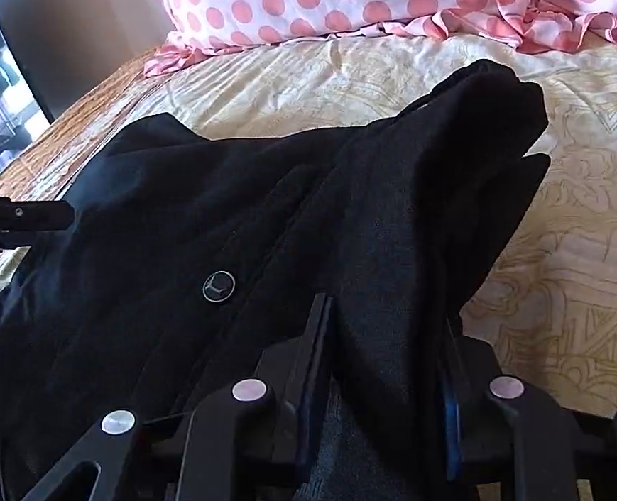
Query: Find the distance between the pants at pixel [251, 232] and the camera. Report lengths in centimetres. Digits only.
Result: 20.5
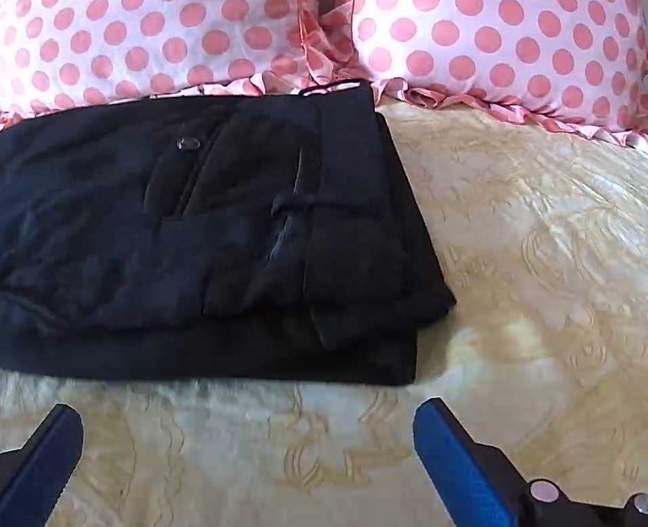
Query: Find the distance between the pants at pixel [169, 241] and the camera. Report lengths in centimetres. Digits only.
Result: 16.6
